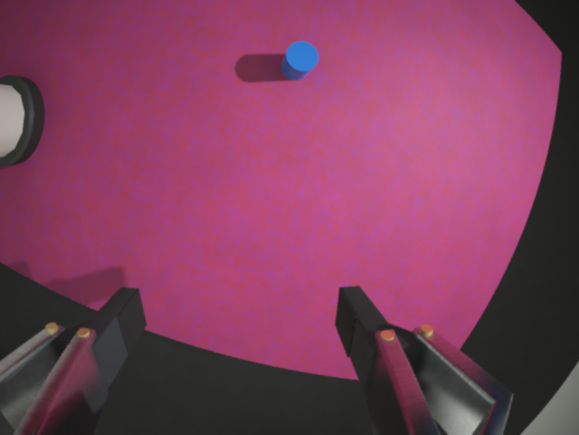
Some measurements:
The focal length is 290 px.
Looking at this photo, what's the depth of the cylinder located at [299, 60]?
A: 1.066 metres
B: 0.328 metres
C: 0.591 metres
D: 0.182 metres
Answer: D
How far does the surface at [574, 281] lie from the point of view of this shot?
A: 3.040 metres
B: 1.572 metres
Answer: B
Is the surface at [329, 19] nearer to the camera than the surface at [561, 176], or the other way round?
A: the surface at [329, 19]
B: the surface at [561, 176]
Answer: A
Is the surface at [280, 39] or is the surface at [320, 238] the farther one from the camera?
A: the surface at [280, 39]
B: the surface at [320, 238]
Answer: B
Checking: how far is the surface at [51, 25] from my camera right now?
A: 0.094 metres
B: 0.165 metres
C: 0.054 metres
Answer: B
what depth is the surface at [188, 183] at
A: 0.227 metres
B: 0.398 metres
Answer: A
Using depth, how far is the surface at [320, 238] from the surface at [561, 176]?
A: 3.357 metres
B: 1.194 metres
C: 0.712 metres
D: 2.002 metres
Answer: D
